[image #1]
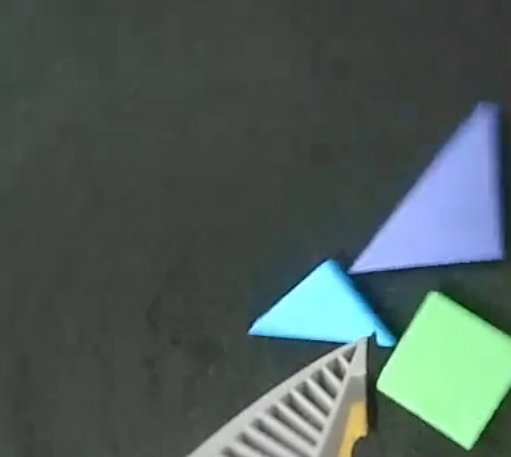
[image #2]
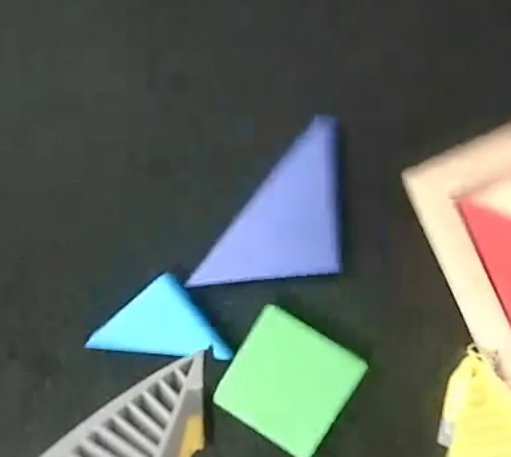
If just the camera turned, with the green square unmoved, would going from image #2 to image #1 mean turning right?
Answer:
no
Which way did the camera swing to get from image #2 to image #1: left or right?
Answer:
left
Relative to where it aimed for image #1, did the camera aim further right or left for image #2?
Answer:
right
